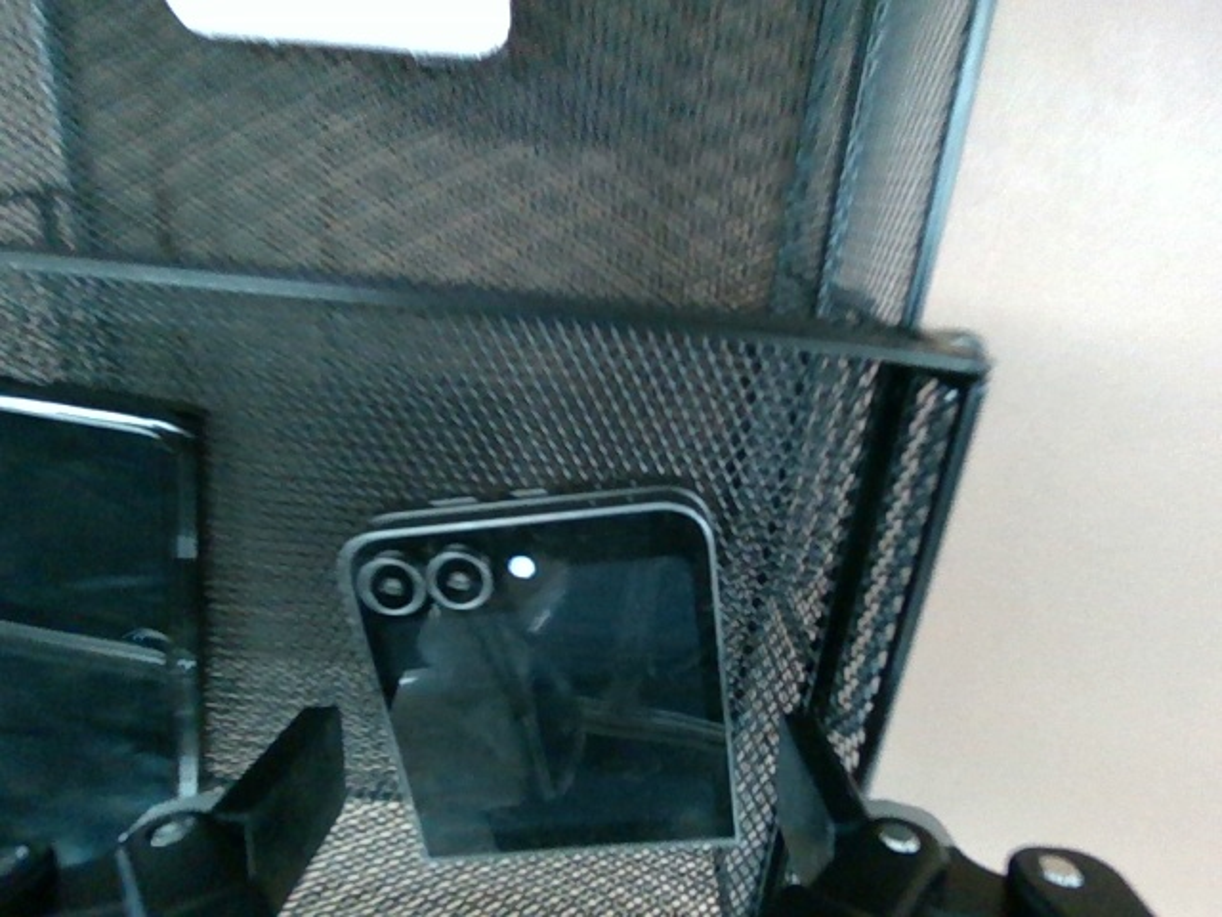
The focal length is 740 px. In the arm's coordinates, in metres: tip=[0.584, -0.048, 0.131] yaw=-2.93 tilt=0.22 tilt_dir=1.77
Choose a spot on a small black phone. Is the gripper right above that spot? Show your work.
Small black phone: pixel (541, 635)
Spot straight below the gripper: (571, 676)
Offset right in the picture ≈ -0.006 m
Offset up in the picture ≈ 0.013 m
Picture right, in the arm's axes = (cos(yaw), sin(yaw)) = (cos(-2.93), sin(-2.93)) = (-0.978, -0.210)
Picture up, in the arm's axes = (-sin(yaw), cos(yaw)) = (0.210, -0.978)
Move = offset right * picture right + offset up * picture up = -0.006 * (-0.978, -0.210) + 0.013 * (0.210, -0.978) = (0.009, -0.011) m
Goal = tip + move = (0.584, -0.048) + (0.009, -0.011) = (0.593, -0.059) m
Length of the move = sqrt(0.009^2 + (-0.011)^2) = 0.014 m
Lined up (within 0.02 m)? 0.014 < 0.02, so yes
